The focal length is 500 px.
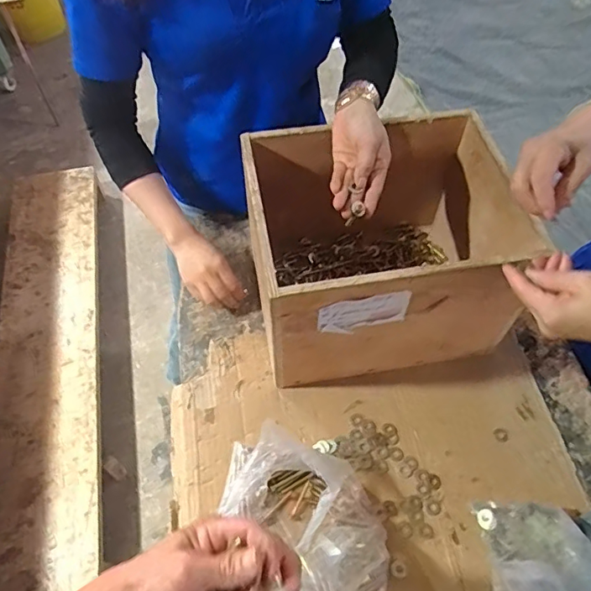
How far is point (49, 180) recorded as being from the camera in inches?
69.40

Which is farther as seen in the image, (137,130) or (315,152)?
(137,130)

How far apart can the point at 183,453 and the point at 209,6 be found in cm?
57.3

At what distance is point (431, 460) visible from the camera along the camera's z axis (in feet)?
2.153

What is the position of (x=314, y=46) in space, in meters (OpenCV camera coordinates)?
(0.026, -0.339, 0.687)

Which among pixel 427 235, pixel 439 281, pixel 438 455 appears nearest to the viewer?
pixel 439 281

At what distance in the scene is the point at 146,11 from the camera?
0.638m

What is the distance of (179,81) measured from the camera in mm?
745

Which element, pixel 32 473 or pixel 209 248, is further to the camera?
pixel 32 473

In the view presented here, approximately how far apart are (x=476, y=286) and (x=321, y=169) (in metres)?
0.279

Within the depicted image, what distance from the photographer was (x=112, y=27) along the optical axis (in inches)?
25.49

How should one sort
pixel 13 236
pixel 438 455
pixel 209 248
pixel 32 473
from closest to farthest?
pixel 438 455 → pixel 209 248 → pixel 32 473 → pixel 13 236

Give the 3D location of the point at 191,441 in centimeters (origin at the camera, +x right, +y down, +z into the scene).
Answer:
(-13.8, 19.4, 67.2)

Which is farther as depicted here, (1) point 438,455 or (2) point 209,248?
(2) point 209,248

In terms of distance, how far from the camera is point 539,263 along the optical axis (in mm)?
514

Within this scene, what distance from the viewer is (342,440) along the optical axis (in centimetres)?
67.0

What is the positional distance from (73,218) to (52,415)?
0.670 metres

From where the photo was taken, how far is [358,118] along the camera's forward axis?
61.5cm

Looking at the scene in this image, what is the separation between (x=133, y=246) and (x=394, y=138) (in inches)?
50.57

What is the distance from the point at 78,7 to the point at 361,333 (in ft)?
1.744

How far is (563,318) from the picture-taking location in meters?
0.461

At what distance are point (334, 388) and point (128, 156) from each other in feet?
1.503

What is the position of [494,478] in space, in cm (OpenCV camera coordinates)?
(25.4, 23.3, 64.4)
